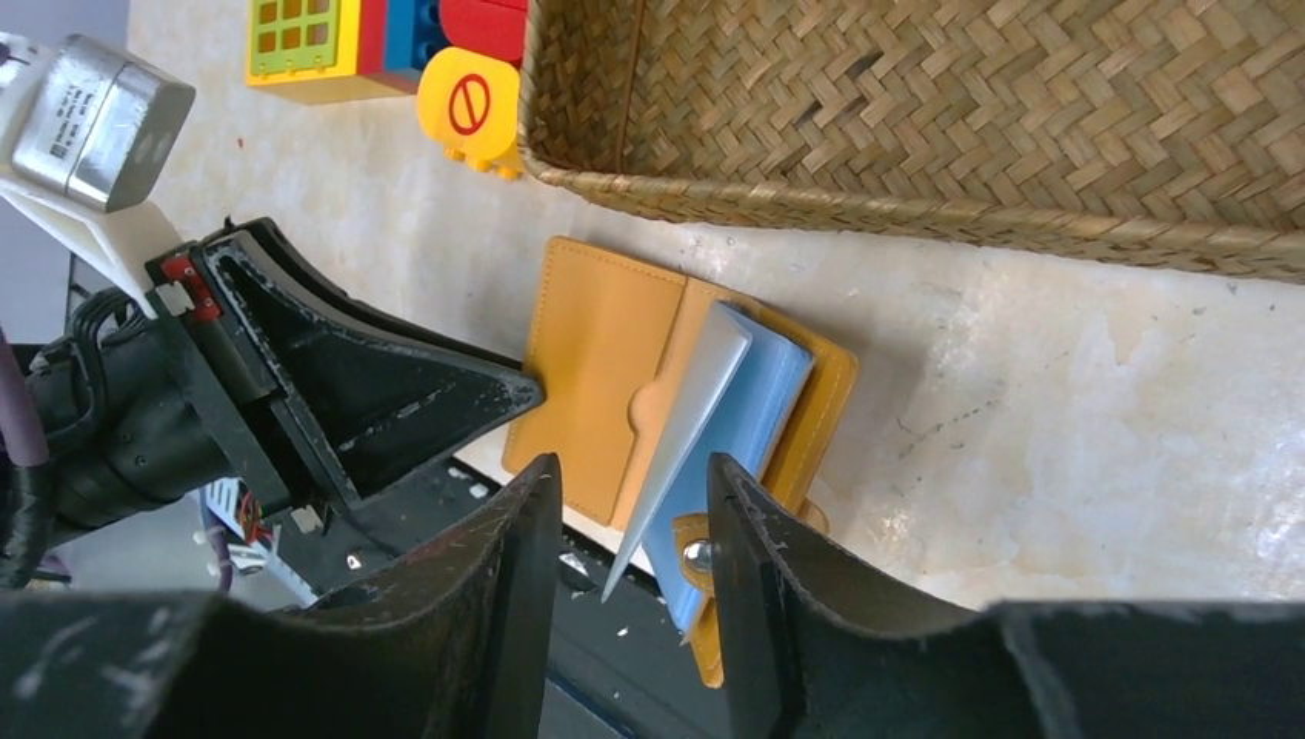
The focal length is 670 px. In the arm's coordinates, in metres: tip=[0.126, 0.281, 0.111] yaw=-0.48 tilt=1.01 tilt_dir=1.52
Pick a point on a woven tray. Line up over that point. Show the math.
Woven tray: pixel (1071, 127)
Spot straight below the gripper: (797, 435)
Offset right in the picture ~ 0.082 m
Offset up in the picture ~ 0.090 m
Picture right, in the arm's axes = (cos(yaw), sin(yaw)) = (cos(-0.48), sin(-0.48)) = (0.887, -0.462)
Picture up, in the arm's axes = (-sin(yaw), cos(yaw)) = (0.462, 0.887)
Move = offset right * picture right + offset up * picture up = 0.082 * (0.887, -0.462) + 0.090 * (0.462, 0.887) = (0.114, 0.042) m
Target = tip + move = (0.126, 0.281) + (0.114, 0.042) = (0.240, 0.323) m
Length of the move = sqrt(0.114**2 + 0.042**2) = 0.121 m
Already lined up (within 0.02 m)? 0.121 >= 0.02, so no
